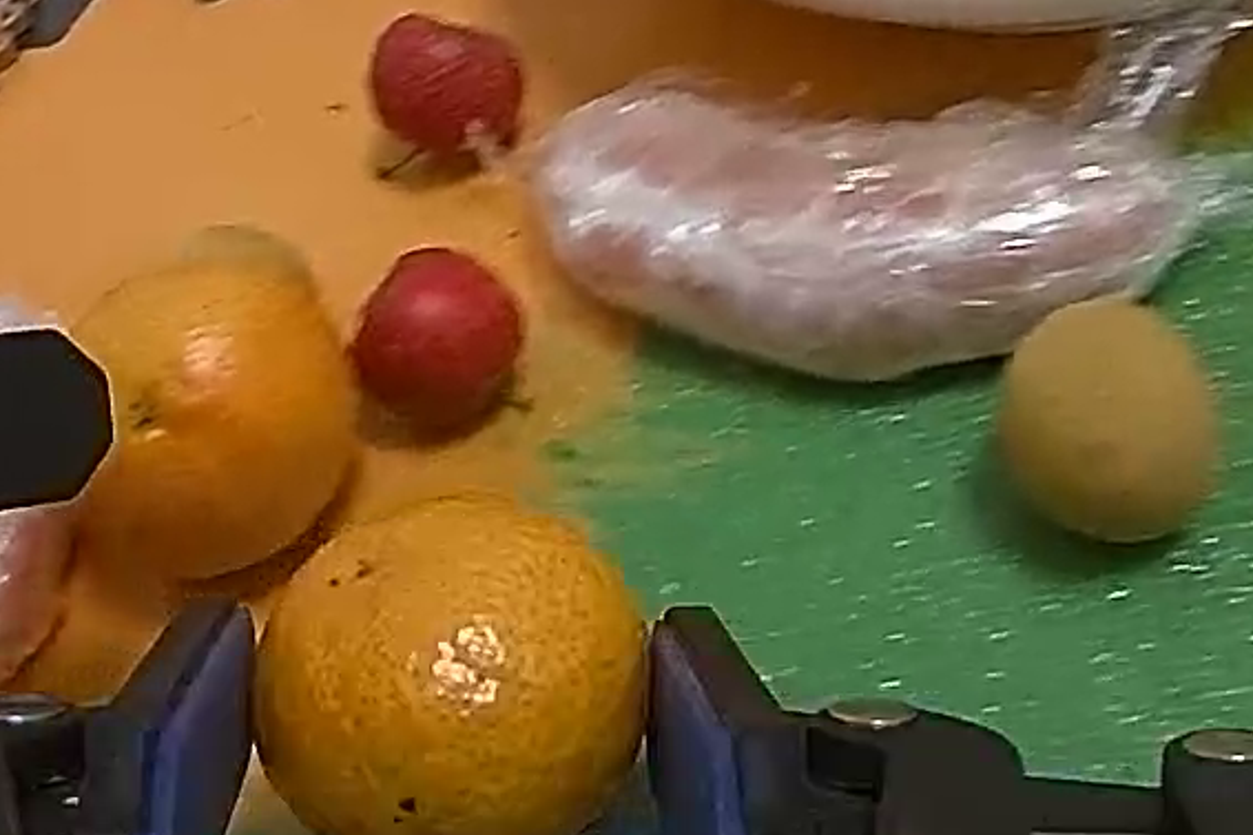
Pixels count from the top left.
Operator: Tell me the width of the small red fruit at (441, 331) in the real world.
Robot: 22 mm
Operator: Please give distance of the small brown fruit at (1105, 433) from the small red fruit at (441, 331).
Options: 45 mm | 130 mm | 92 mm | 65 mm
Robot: 92 mm
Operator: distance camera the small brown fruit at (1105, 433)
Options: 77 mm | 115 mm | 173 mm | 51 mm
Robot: 173 mm
